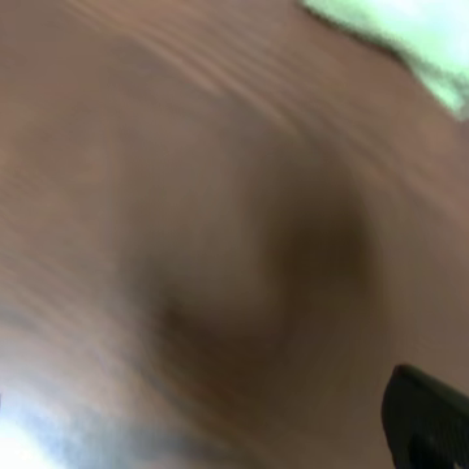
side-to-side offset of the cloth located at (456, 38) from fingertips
right: 200 millimetres

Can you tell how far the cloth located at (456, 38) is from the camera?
about 310 millimetres

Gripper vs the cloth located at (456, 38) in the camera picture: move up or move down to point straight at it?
up

